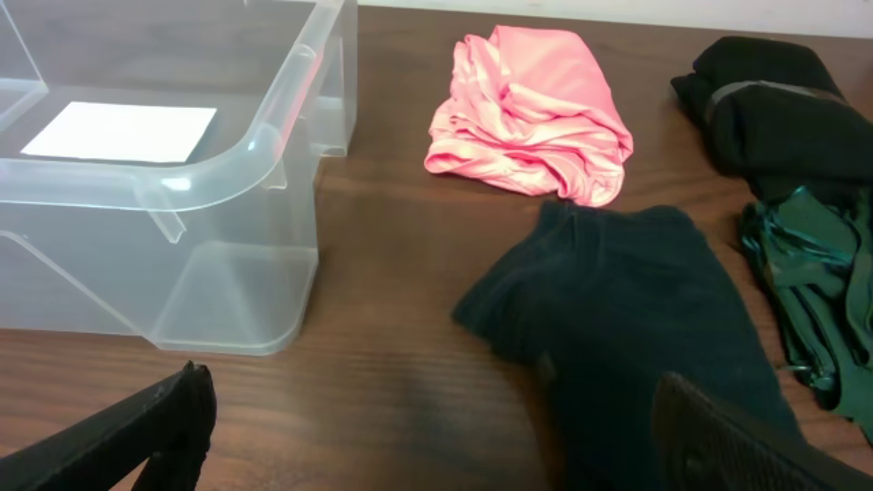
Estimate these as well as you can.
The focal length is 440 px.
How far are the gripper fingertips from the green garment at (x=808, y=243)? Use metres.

The gap is 0.269 m.

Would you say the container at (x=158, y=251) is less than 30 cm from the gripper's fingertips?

Yes

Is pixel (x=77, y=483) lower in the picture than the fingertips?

Yes.

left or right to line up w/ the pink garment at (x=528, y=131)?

My answer: right.

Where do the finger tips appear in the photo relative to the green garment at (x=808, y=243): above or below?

The finger tips appear below the green garment at (x=808, y=243) in the photo.

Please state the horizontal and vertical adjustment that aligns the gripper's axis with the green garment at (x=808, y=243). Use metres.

It's 0.215 m right and 0.033 m down.

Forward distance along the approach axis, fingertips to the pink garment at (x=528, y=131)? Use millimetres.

That'd be 256 mm.

